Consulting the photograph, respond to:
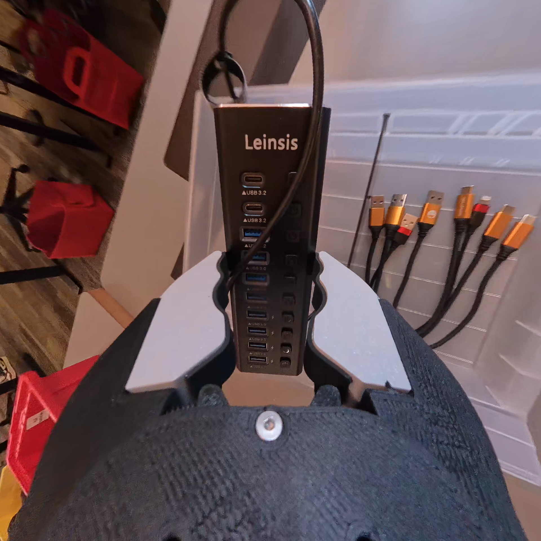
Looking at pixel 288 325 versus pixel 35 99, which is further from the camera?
pixel 35 99

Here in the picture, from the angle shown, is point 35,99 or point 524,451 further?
point 35,99

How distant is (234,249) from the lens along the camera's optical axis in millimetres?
127

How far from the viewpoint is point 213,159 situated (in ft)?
0.698

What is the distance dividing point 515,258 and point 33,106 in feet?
8.858

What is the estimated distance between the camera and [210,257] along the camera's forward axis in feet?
0.390

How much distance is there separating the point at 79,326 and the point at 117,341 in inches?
19.90

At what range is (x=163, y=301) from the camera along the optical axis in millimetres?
89

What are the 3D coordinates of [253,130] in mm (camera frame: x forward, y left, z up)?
(101, 8, 62)

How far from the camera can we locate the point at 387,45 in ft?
0.687

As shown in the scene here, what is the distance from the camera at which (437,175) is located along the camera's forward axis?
8.26 inches

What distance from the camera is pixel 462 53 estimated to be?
7.49 inches

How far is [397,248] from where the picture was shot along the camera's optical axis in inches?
9.08

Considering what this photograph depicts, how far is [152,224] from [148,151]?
10.9cm

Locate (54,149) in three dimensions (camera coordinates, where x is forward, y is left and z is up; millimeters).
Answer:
(1647, 1569, 876)

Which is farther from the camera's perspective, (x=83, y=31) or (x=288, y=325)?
(x=83, y=31)

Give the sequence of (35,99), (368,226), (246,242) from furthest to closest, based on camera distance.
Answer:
(35,99) → (368,226) → (246,242)

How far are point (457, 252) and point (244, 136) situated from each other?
217 mm

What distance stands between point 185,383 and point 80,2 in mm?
2171

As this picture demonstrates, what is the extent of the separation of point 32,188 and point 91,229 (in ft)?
2.079

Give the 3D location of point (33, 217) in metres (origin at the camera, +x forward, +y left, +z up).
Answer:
(1.442, 1.503, 0.337)

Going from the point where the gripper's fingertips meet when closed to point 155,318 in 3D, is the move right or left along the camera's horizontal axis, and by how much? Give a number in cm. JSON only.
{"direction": "left", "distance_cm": 4.1}

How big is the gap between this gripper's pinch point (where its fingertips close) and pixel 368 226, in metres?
0.144

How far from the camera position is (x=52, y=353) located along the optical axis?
7.007 feet

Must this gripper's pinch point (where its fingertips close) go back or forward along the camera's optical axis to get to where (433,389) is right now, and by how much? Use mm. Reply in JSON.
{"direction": "back", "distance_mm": 83}

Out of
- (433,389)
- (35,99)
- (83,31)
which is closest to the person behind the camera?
(433,389)

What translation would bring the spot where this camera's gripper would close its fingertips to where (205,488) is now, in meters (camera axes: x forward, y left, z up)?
(-0.103, 0.011, -0.049)
